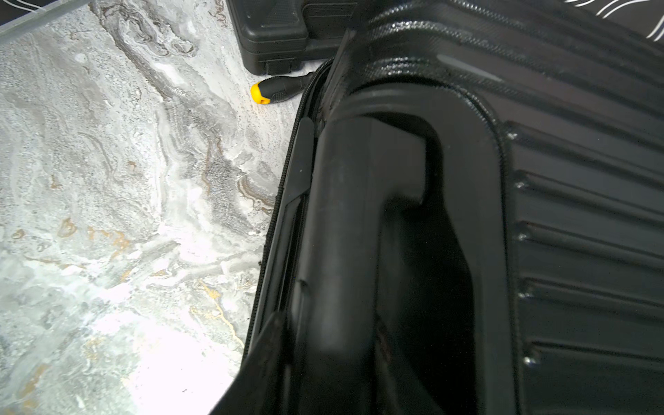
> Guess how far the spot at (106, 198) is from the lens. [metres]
0.225
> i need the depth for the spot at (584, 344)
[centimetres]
8.7
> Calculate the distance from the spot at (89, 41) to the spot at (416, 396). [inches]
15.5
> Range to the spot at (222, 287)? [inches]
9.3
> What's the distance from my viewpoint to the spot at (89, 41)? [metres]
0.248
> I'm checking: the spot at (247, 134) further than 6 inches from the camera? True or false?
True.
